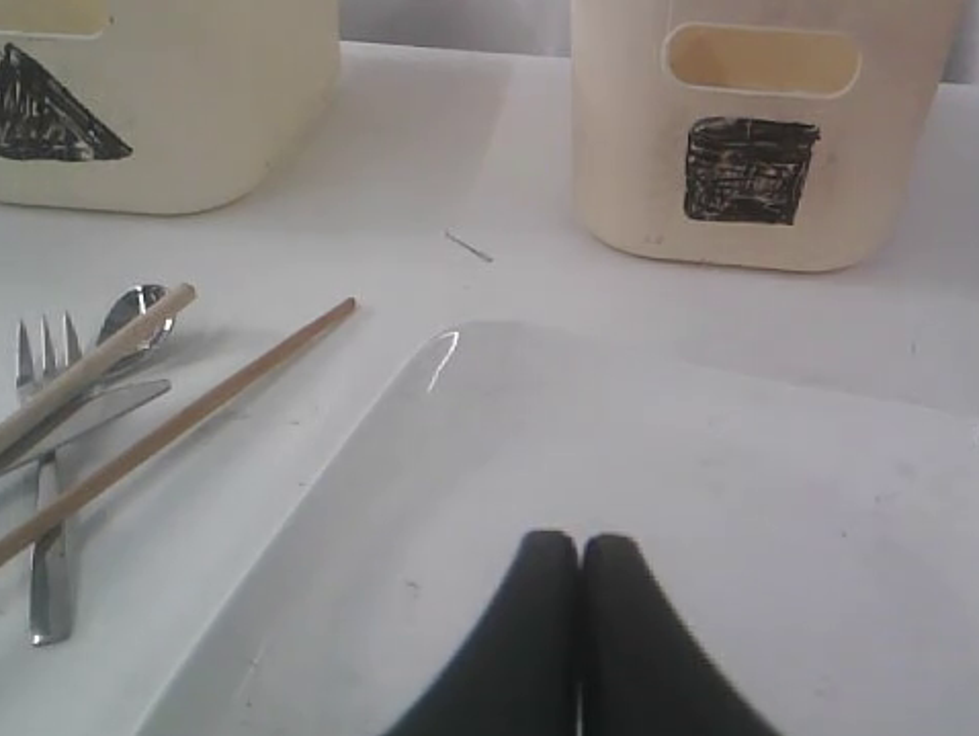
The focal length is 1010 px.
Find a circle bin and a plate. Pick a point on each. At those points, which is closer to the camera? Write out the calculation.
Circle bin: at (715, 169), depth ~ 41.5 cm
Plate: at (871, 562), depth ~ 31.3 cm
Compare the depths: 31.3 < 41.5
Answer: plate
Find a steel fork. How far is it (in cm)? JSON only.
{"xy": [52, 577], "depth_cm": 30.5}
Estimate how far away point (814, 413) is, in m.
0.365
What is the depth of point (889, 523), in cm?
32.6
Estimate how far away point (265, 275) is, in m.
0.447
